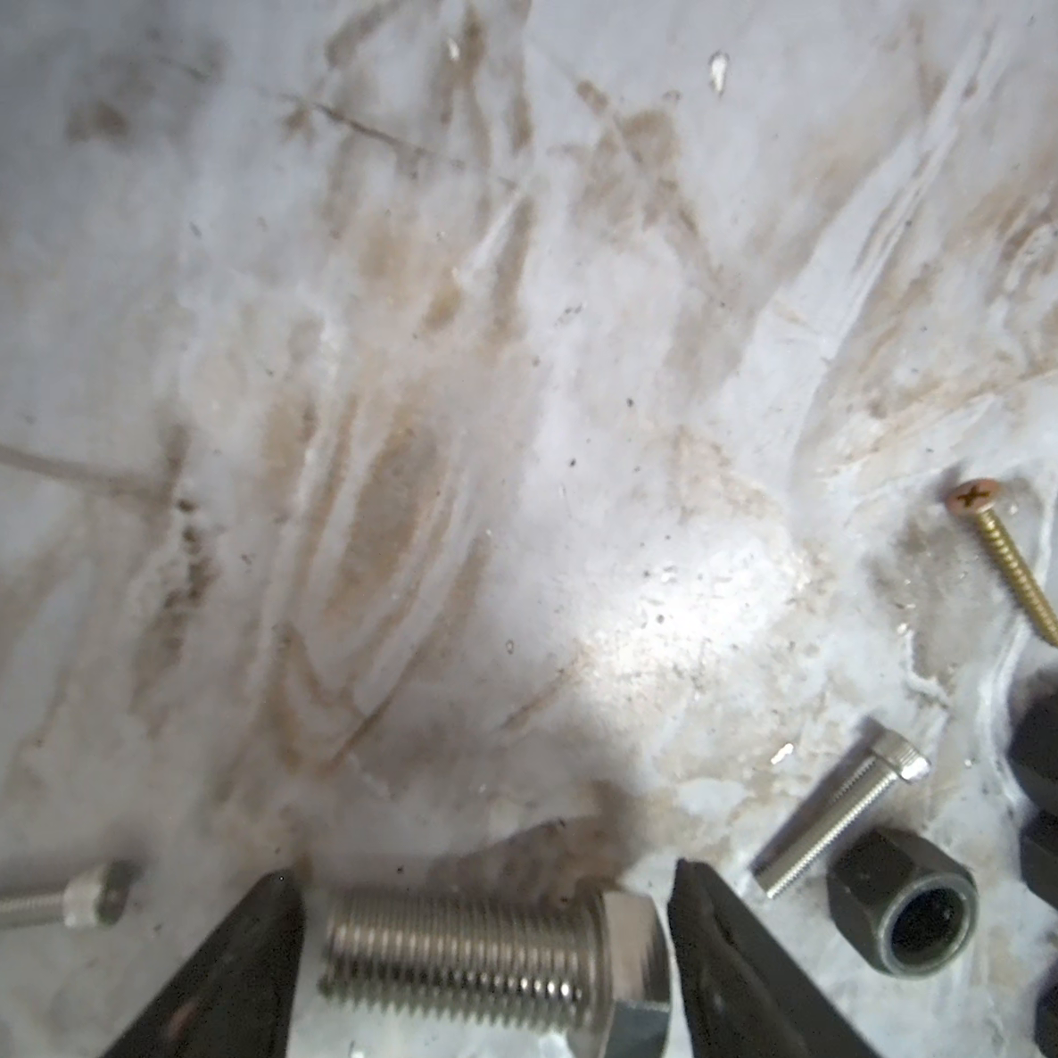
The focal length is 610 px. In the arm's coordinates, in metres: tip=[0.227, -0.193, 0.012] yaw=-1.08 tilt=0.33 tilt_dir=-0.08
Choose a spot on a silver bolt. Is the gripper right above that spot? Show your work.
Silver bolt: at (90, 901)
Where the gripper would land: (482, 913)
Offset right in the picture: about -0.056 m
Offset up in the picture: about 0.007 m
Picture right, in the arm's axes = (cos(yaw), sin(yaw)) = (cos(-1.08), sin(-1.08)) = (0.471, -0.882)
Picture up, in the arm's axes = (-sin(yaw), cos(yaw)) = (0.882, 0.471)
Move = offset right * picture right + offset up * picture up = -0.056 * (0.471, -0.882) + 0.007 * (0.882, 0.471) = (-0.020, 0.053) m
Target = tip + move = (0.227, -0.193) + (-0.020, 0.053) = (0.207, -0.140) m
Length of the move = sqrt((-0.020)^2 + 0.053^2) = 0.057 m
Lined up (within 0.02 m)? 0.057 >= 0.02, so no
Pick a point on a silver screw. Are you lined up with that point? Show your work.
Silver screw: at (893, 764)
Where the gripper would land: (482, 913)
Offset right in the picture: about 0.071 m
Offset up in the picture: about 0.016 m
Picture right, in the arm's axes = (cos(yaw), sin(yaw)) = (cos(-1.08), sin(-1.08)) = (0.471, -0.882)
Picture up, in the arm's axes = (-sin(yaw), cos(yaw)) = (0.882, 0.471)
Move = offset right * picture right + offset up * picture up = 0.071 * (0.471, -0.882) + 0.016 * (0.882, 0.471) = (0.048, -0.055) m
Target = tip + move = (0.227, -0.193) + (0.048, -0.055) = (0.275, -0.248) m
Length of the move = sqrt(0.048^2 + (-0.055)^2) = 0.073 m
Lined up (within 0.02 m)? 0.073 >= 0.02, so no
